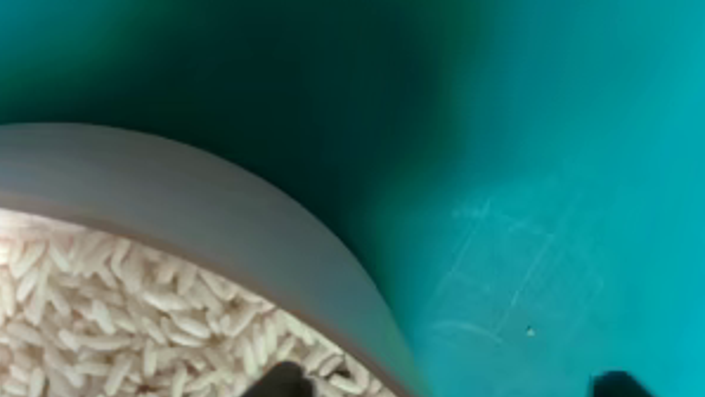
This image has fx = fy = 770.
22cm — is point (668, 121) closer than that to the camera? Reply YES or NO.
YES
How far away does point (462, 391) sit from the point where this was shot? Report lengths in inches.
Somewhere near 5.5in.
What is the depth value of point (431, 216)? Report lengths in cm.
Its depth is about 12.5cm.
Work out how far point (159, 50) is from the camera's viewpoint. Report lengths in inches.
Estimated at 4.5in.
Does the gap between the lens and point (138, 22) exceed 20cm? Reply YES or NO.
NO
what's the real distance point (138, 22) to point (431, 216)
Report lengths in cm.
It's about 5.3cm.
